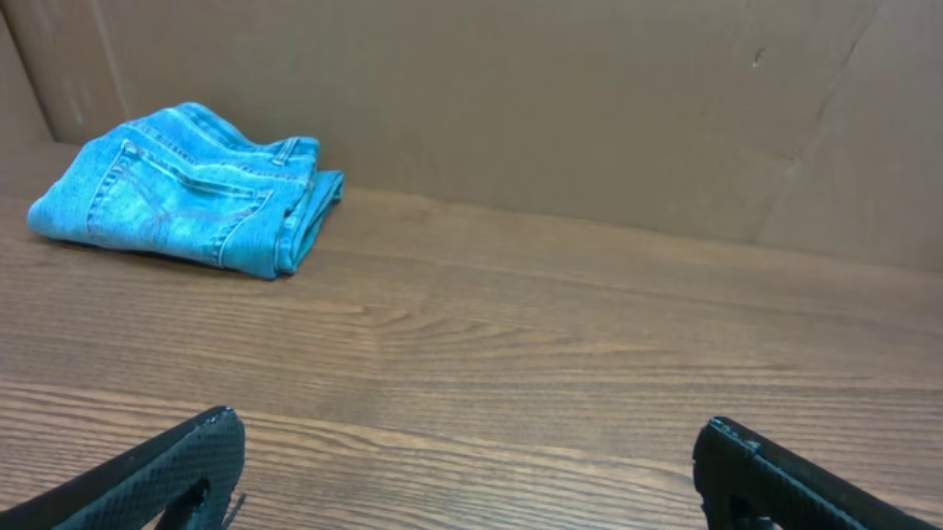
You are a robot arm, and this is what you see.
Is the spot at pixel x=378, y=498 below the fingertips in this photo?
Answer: Yes
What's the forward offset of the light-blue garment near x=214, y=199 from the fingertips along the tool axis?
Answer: 35.5cm
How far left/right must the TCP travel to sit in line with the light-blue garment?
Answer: Left by 24.2cm
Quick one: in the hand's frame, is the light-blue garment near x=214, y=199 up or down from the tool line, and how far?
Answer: Down by 6.8cm
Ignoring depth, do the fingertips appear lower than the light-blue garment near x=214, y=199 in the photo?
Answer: Yes
